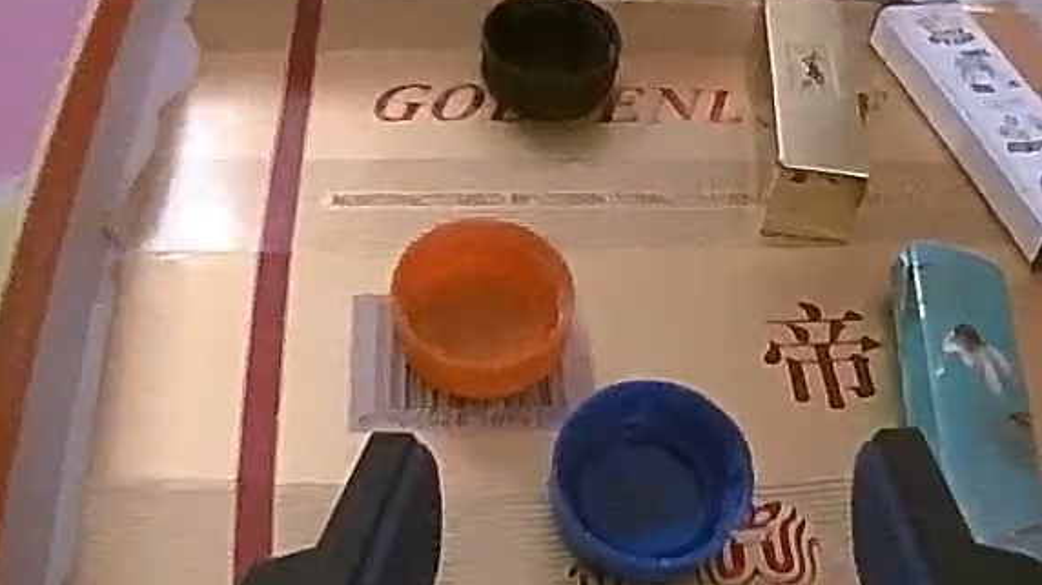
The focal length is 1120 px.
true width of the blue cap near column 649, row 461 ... 1.2 inches.
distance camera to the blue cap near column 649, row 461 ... 6.6 inches.
